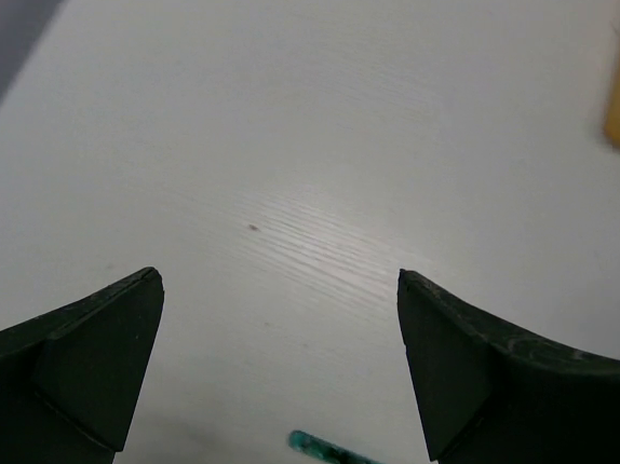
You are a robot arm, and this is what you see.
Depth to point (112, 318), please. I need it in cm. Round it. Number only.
11
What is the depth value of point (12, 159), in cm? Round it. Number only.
35
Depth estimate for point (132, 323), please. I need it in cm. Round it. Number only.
12
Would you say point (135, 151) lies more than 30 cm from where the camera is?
Yep.
